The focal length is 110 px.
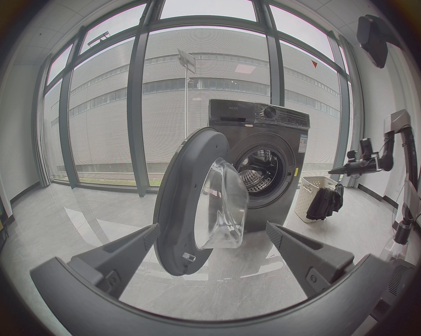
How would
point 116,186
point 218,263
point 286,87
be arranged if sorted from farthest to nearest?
point 116,186
point 286,87
point 218,263

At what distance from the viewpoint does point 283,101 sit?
906 millimetres

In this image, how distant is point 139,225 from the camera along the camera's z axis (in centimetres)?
75.6

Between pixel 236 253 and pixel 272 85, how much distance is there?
1.536 m

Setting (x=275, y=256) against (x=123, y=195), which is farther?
(x=123, y=195)

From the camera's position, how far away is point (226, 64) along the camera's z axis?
897 mm

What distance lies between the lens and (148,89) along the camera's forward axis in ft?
3.106

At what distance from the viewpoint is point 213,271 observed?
472mm

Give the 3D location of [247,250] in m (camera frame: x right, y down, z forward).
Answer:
(0.236, 0.516, 0.595)

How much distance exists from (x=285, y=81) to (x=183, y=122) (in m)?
1.198

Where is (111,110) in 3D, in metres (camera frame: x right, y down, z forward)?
(-1.153, -0.672, 0.976)

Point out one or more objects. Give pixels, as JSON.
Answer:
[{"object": "clothes", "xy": [325, 202]}]

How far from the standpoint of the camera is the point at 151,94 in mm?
968

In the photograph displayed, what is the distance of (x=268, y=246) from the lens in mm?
605

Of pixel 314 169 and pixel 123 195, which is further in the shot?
pixel 314 169

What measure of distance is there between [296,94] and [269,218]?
1.342 metres

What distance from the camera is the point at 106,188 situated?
119.9cm

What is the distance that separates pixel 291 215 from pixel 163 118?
155.8 cm
